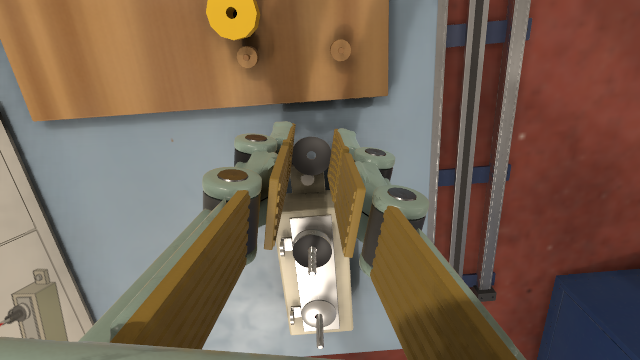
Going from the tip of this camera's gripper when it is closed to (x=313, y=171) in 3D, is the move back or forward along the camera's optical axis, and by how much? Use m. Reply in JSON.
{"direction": "forward", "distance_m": 0.025}

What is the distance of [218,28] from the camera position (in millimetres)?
188

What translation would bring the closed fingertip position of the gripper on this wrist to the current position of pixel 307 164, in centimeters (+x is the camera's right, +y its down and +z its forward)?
(-0.4, 0.0, 2.4)

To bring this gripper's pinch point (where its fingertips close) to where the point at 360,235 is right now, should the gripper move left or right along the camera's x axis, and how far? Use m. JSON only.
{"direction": "right", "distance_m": 0.022}

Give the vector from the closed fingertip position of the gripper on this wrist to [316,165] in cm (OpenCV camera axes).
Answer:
(0.2, 0.1, 2.4)

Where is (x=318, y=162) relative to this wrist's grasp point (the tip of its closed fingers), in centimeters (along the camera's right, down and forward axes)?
(0.4, -0.1, 2.4)

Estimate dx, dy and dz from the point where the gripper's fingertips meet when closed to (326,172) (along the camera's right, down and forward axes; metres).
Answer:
(0.009, 0.005, 0.050)

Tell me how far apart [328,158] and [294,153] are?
0.022 meters

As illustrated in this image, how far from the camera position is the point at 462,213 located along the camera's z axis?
1.206 meters

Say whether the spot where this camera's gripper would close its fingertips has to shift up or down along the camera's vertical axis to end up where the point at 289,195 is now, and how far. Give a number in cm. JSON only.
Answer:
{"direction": "down", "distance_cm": 2.1}

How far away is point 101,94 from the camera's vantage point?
21.7 cm

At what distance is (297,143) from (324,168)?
0.079ft

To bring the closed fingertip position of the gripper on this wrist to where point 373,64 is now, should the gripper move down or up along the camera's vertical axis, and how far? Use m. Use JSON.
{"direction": "up", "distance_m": 0.061}

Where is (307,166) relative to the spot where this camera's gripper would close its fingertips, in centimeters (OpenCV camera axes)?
(-0.4, 0.1, 2.4)

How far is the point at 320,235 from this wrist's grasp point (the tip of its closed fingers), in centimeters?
5.5

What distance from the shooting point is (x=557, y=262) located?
1.332 meters

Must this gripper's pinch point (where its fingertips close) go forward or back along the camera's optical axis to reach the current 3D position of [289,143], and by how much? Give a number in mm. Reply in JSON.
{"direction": "back", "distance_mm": 23}

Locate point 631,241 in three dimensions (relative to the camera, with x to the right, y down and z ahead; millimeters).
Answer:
(1172, 231, 1302)

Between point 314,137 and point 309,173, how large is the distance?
0.024m

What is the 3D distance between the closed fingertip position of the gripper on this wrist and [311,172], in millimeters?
26
